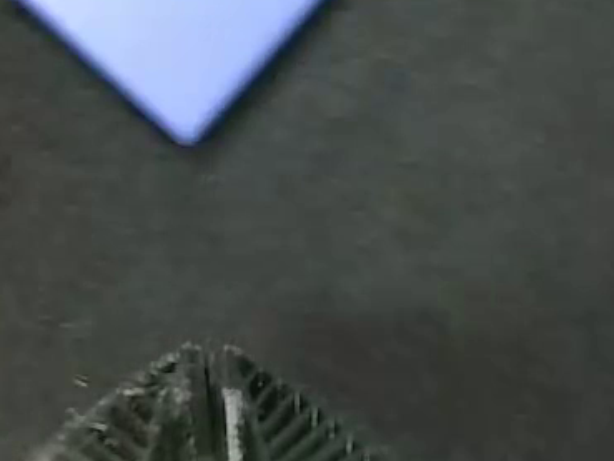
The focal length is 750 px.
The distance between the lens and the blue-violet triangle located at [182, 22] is 14.9 cm.
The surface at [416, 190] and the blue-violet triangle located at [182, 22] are 6.0 cm apart.
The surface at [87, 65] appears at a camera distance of 15.4 cm.
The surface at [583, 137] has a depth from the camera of 17.1 cm.
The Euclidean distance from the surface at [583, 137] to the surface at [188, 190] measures 8.7 cm.
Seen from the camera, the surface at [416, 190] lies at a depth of 16.4 cm.
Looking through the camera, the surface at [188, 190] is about 15.6 cm away.
